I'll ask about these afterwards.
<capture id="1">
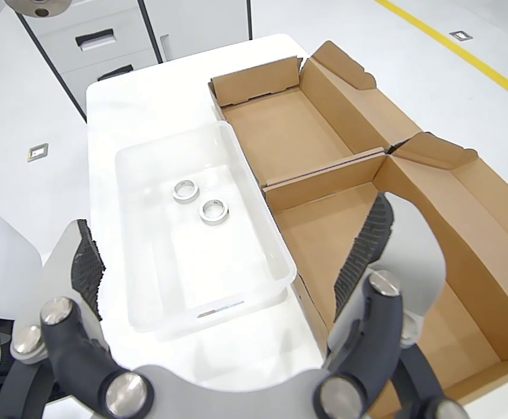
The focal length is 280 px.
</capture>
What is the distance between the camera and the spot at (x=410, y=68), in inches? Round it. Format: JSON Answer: {"answer_in": 72}
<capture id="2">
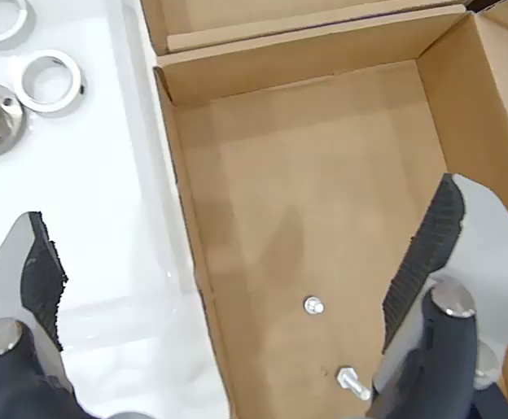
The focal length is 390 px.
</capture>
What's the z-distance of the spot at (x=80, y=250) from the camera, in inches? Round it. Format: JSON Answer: {"answer_in": 11}
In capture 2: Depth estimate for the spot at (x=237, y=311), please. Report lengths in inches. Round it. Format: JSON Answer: {"answer_in": 11}
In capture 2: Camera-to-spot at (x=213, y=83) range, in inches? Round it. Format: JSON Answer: {"answer_in": 11}
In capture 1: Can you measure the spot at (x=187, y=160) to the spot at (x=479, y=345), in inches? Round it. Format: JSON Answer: {"answer_in": 20}
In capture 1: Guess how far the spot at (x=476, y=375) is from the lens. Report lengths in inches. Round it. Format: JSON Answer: {"answer_in": 13}
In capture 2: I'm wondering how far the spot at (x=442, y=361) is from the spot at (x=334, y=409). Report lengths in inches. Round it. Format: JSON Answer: {"answer_in": 10}
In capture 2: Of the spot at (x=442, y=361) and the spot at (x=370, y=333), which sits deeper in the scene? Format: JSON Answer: {"answer": "spot at (x=370, y=333)"}
